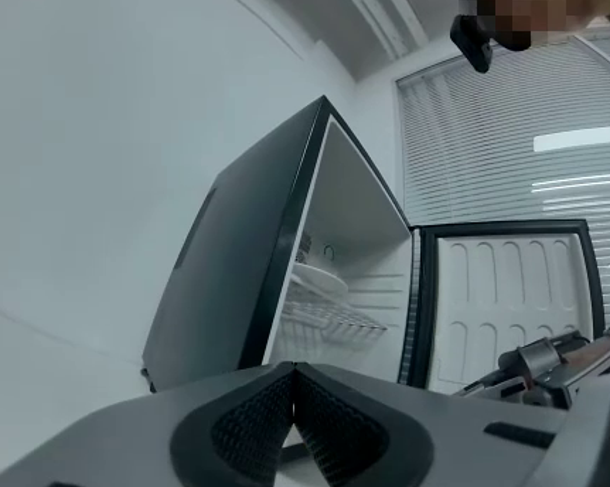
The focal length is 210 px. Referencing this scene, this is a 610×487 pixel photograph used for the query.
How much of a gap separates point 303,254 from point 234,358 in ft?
1.244

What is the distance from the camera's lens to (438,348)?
0.363 metres

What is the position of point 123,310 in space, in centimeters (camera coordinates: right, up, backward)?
(-35.4, -12.8, -32.5)

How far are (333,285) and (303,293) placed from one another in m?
0.055

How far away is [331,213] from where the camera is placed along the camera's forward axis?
487 mm

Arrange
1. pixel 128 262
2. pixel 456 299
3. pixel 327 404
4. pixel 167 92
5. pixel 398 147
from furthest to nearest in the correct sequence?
pixel 398 147 → pixel 167 92 → pixel 456 299 → pixel 128 262 → pixel 327 404

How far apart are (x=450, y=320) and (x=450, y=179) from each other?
504 mm

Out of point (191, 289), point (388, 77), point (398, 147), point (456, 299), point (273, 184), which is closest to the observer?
point (273, 184)

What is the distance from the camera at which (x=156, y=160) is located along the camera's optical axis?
1.367 feet

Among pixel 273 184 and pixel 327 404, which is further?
pixel 273 184

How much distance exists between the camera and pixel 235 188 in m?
0.340

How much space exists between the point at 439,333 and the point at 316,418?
1.374 ft

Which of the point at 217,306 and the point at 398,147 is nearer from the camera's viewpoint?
the point at 217,306

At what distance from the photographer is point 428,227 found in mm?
506

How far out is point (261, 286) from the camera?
0.556 ft

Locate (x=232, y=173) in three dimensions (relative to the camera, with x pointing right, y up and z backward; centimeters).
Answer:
(-14.5, 14.4, -41.1)

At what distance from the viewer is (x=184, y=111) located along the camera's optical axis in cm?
47.9

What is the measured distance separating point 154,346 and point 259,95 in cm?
81.7

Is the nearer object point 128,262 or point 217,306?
point 217,306

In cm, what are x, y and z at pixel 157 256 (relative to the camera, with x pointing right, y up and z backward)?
(-30.9, -2.5, -39.2)

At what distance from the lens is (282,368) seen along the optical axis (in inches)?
3.69

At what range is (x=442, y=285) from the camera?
0.424m

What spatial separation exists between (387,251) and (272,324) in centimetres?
44.9
